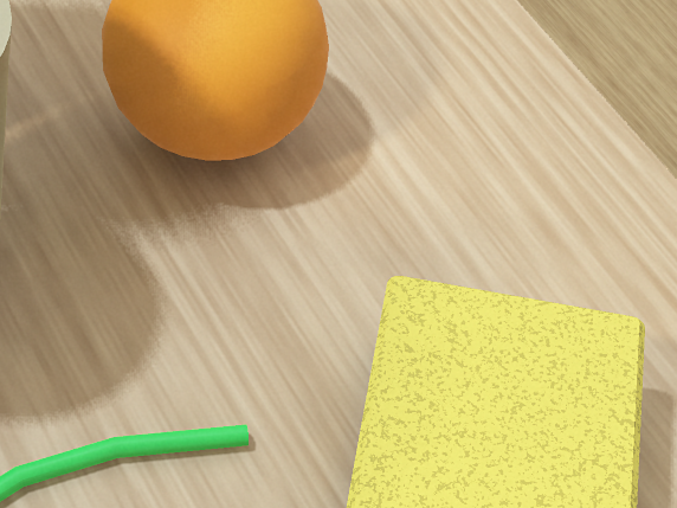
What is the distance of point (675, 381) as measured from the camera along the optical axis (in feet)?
1.60

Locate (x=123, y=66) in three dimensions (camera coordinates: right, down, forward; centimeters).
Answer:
(-6.4, -5.6, 49.3)

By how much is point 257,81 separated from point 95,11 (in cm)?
10.8

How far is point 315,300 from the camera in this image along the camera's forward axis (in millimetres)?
495

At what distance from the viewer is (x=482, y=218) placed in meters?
0.52

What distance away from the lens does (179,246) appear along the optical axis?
1.655ft

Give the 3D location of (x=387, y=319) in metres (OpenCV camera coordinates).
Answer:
(0.013, 0.018, 0.452)

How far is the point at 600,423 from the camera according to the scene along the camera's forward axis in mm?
435

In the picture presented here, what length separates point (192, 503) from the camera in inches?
17.54

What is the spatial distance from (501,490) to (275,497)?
66mm

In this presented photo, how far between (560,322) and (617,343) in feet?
0.05

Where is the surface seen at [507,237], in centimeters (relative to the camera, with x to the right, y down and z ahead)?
(5.2, -0.5, 51.8)

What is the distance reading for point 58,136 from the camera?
1.740ft

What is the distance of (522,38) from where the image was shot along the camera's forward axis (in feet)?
1.90

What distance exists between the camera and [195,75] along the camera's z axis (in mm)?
483
